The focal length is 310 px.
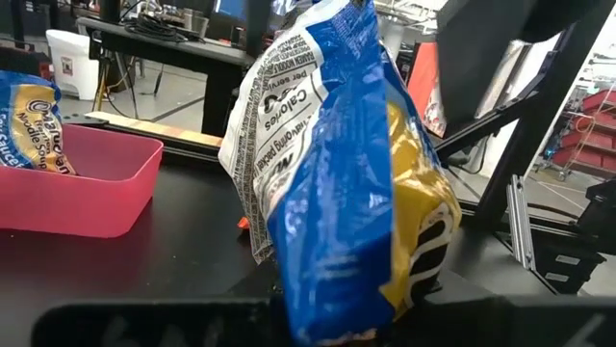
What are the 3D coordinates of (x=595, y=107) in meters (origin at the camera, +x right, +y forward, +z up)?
(3.502, 3.797, 0.846)

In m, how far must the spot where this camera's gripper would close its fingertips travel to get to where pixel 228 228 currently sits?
0.28

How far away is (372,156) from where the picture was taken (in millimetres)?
60

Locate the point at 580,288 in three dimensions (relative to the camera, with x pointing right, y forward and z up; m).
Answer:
(0.516, 0.589, -0.214)

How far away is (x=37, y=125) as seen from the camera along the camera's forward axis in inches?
12.56

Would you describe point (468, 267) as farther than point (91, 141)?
Yes

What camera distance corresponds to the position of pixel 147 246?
0.30 m

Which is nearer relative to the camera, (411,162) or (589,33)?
(411,162)

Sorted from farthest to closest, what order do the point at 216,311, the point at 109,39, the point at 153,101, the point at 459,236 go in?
the point at 153,101, the point at 109,39, the point at 459,236, the point at 216,311

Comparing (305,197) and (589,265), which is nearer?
(305,197)

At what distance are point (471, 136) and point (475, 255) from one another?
182 millimetres

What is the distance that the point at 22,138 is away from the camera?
307 mm

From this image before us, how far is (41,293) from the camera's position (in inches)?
9.14

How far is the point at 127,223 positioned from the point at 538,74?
58.6 centimetres

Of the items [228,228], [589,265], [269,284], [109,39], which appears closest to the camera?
[269,284]

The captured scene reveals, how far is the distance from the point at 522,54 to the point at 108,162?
403.3 cm

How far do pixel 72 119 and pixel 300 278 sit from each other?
0.59 m

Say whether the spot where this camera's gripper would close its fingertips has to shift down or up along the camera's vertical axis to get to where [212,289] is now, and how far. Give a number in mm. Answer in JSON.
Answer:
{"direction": "down", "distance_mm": 81}

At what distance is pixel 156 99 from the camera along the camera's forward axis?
3.54 meters

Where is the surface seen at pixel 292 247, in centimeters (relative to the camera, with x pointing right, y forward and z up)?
(-0.4, 6.0, -1.4)

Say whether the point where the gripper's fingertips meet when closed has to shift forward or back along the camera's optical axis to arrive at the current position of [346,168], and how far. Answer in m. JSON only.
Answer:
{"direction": "back", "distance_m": 0.048}

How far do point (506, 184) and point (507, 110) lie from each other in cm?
12.4

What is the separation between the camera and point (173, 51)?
0.82 metres

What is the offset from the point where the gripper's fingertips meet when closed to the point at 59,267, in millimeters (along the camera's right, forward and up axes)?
(-219, 147, -57)

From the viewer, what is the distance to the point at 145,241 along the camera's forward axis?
31.0 cm

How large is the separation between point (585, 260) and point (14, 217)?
0.83 meters

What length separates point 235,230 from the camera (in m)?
0.36
